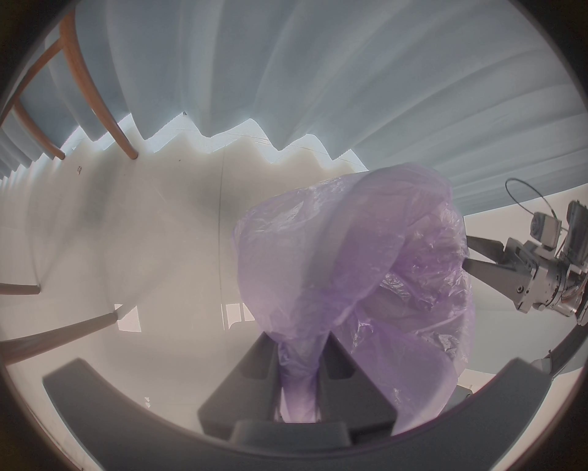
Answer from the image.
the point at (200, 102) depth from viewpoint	25 cm
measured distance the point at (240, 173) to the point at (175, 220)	22 cm
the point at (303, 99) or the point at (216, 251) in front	The point at (303, 99)
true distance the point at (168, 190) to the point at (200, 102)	23 cm
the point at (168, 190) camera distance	34 cm
